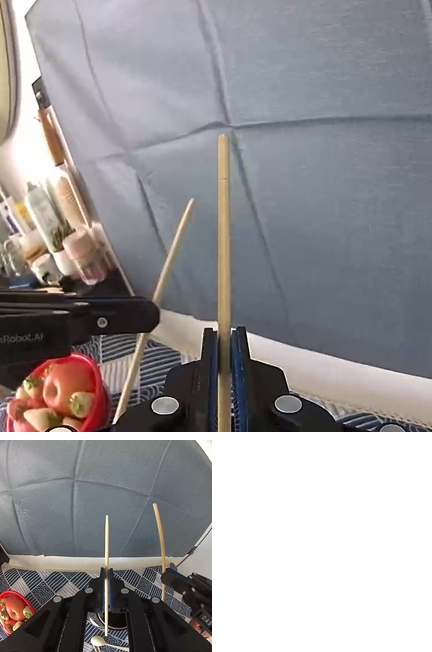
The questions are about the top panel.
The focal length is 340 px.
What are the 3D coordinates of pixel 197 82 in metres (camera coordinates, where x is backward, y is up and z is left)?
(-0.336, 0.140, 0.020)

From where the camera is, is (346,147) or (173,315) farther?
(173,315)

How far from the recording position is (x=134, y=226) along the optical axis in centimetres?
55.1

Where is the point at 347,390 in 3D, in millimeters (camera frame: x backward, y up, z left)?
(-362, -213, -165)

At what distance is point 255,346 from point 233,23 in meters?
0.421

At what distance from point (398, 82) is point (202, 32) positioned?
189mm

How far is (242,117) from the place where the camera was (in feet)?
1.061

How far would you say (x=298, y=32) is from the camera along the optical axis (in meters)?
0.249

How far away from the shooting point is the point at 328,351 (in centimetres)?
40.6

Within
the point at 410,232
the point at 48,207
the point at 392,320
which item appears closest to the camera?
the point at 410,232

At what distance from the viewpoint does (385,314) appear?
0.320 metres

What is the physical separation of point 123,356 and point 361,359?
0.379 metres

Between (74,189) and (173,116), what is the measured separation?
30.7 centimetres

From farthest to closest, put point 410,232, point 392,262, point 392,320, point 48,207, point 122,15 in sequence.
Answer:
1. point 48,207
2. point 122,15
3. point 392,320
4. point 392,262
5. point 410,232

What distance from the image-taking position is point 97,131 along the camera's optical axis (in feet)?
1.606

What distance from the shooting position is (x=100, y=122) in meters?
0.472

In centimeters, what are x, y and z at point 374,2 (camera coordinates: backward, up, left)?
(-19.9, 16.4, -11.7)

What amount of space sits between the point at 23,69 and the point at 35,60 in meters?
0.068

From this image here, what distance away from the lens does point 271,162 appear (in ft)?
1.073

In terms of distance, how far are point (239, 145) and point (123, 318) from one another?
0.740 feet

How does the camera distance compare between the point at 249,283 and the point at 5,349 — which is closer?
the point at 5,349

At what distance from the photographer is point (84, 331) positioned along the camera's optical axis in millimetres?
138
